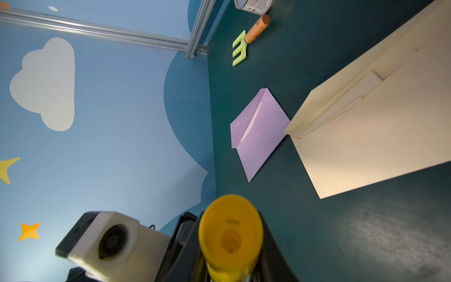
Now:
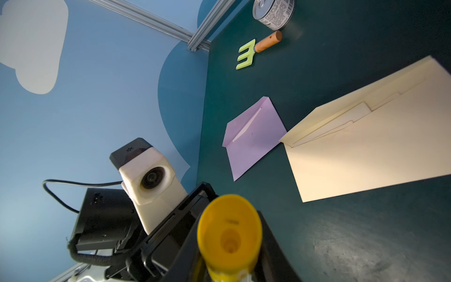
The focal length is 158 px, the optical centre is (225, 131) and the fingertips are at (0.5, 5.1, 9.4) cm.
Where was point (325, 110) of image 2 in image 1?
[326, 89]
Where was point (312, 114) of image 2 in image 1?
[312, 97]
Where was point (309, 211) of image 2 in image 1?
[329, 208]
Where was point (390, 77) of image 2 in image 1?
[398, 32]
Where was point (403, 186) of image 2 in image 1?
[440, 168]
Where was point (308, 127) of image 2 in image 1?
[312, 113]
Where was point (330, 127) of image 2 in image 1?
[337, 108]
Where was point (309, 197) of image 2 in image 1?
[327, 192]
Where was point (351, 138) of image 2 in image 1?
[363, 116]
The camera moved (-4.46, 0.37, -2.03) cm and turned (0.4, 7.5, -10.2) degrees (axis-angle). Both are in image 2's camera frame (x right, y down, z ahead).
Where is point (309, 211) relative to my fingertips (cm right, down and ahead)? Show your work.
Same point in image 1: (329, 208)
Lens distortion: small
Without the rotation = (329, 208) rotated by (-0.4, -7.5, 10.2) degrees = (288, 219)
Disparity in x = 288 - 309 = -21 px
Pixels from centre = 288 - 225 = 63 px
Depth = (focal length * move right - pixels from centre * move ahead) / disparity = (158 * (-4.46) - 63 * (-2.03)) / (-21) = (-704.68 - (-127.89)) / (-21) = -576.79 / (-21) = 27.5 cm
Right of the camera ≈ 14.6 cm
Down from the camera ≈ 13.0 cm
Offset = (right, down, depth) - fingertips = (14.6, 13.0, 27.5) - (0.5, 5.1, 9.4) = (14.1, 7.9, 18.1) cm
Between the fingers? no
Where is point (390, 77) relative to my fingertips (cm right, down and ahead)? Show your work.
Same point in image 1: (398, 32)
Lens distortion: small
Without the rotation = (398, 32) rotated by (-0.4, -7.5, 10.2) degrees = (370, 72)
Disparity in x = 370 - 390 = -20 px
Pixels from centre = 370 - 225 = 145 px
Depth = (focal length * move right - pixels from centre * move ahead) / disparity = (158 * (-4.46) - 145 * (-2.03)) / (-20) = (-704.68 - (-294.35)) / (-20) = -410.33 / (-20) = 20.5 cm
Right of the camera ≈ 21.4 cm
Down from the camera ≈ -6.6 cm
Offset = (right, down, depth) - fingertips = (21.4, -6.6, 20.5) - (0.5, 5.1, 9.4) = (20.9, -11.7, 11.1) cm
Between the fingers? no
